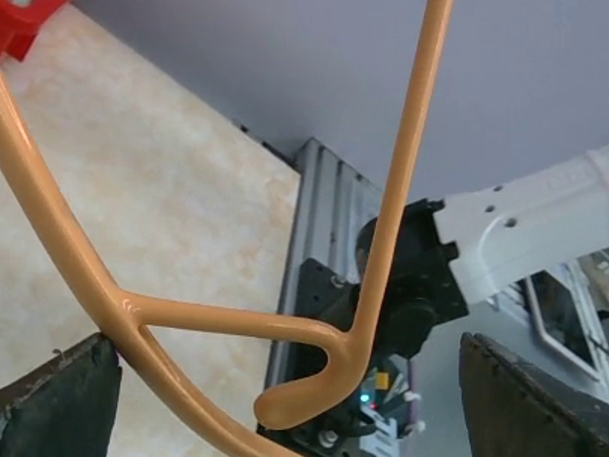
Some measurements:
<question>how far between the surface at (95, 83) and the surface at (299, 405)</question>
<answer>18.6 inches</answer>
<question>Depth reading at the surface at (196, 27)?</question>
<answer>28.1 inches</answer>
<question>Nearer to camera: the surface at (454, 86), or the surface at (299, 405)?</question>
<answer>the surface at (299, 405)</answer>
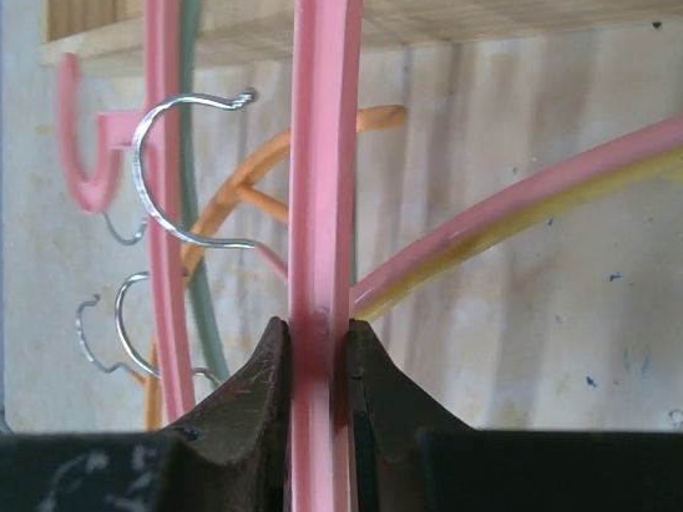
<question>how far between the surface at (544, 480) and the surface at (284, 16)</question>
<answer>8.0 inches</answer>
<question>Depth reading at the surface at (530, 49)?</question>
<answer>7.3 inches</answer>
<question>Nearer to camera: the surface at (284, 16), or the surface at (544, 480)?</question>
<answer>the surface at (544, 480)</answer>
